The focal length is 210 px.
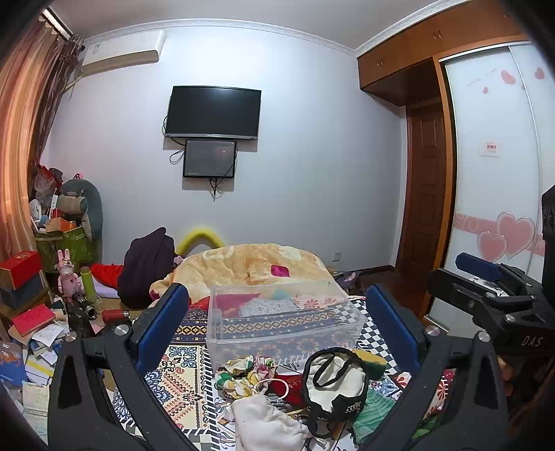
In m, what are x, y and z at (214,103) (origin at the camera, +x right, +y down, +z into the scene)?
(-0.488, -0.936, 1.413)

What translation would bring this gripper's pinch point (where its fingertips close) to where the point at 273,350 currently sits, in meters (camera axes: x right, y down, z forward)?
(-0.006, 0.155, 0.149)

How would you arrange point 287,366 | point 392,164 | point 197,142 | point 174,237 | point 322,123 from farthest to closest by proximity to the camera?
point 392,164, point 322,123, point 174,237, point 197,142, point 287,366

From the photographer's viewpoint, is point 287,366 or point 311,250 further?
point 311,250

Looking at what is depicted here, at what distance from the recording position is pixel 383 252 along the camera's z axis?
90.68 inches

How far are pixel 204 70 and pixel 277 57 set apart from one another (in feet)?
2.253

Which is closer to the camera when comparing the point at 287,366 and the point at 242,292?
the point at 287,366

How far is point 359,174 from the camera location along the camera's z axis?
1.992 m

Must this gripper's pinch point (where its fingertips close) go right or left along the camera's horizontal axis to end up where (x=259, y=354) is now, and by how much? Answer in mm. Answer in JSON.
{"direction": "left", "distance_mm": 28}

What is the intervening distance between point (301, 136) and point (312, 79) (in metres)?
0.622

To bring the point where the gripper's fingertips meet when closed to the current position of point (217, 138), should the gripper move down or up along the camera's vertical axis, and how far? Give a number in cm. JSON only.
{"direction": "up", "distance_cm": 68.5}

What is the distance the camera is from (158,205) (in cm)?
149.8

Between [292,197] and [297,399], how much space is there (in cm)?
168.4

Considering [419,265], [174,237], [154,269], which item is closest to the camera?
[154,269]

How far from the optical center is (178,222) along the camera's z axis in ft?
5.159

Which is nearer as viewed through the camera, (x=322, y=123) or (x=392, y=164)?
(x=322, y=123)

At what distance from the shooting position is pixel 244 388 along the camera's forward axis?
0.673 feet

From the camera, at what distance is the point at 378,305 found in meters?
0.095

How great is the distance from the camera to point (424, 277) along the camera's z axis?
1.855 meters

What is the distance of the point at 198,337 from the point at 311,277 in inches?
26.69

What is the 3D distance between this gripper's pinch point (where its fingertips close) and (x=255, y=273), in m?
0.786

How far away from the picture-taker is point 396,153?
212.0 centimetres

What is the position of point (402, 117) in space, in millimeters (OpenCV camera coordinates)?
(1523, -1309, 2045)

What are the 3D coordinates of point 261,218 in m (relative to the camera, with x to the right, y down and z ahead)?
(-0.141, -0.045, 1.775)

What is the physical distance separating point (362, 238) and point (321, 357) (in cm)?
208.2

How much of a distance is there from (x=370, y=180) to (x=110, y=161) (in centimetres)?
245.7

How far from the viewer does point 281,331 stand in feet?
1.260
